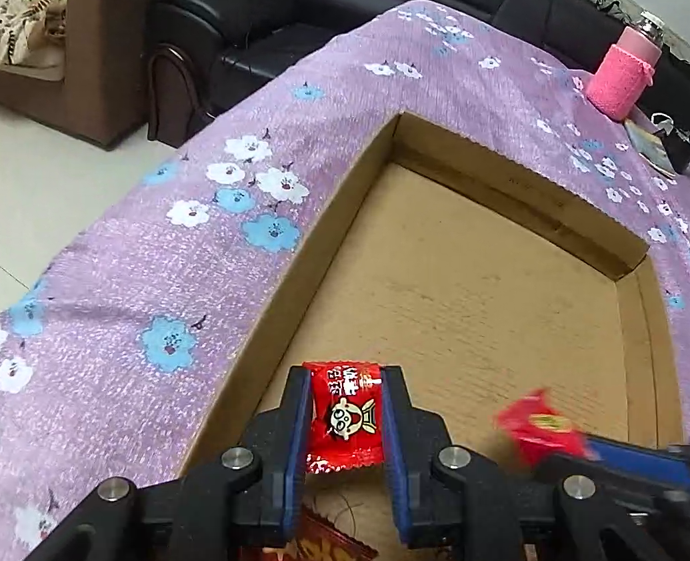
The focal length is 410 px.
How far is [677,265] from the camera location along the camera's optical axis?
11.61 inches

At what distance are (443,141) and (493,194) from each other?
0.047m

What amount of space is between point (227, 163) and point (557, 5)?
4.761ft

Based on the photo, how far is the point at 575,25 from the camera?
1.051 m

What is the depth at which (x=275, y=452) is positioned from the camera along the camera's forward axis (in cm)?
8.1

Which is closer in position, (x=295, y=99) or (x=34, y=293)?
(x=34, y=293)

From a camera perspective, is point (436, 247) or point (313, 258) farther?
point (436, 247)

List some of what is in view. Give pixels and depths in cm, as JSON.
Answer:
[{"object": "pink-sleeved bottle", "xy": [625, 72], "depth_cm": 42.9}, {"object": "shallow cardboard box", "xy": [635, 337], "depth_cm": 20.9}, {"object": "purple flowered tablecloth", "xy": [115, 288], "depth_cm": 14.8}]

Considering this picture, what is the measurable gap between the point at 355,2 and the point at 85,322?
4.483 ft

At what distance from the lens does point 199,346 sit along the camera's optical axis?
5.77 inches

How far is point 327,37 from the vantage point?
1171mm

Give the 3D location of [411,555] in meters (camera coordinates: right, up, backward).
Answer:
(0.024, -0.099, -0.123)

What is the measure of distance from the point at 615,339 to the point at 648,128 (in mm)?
516

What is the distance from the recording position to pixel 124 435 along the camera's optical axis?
0.119 metres

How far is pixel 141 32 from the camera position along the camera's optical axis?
3.104 feet

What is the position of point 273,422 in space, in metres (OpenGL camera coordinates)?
(-0.017, -0.033, -0.091)

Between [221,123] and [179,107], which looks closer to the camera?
[221,123]

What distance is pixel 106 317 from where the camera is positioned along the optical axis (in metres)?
0.140
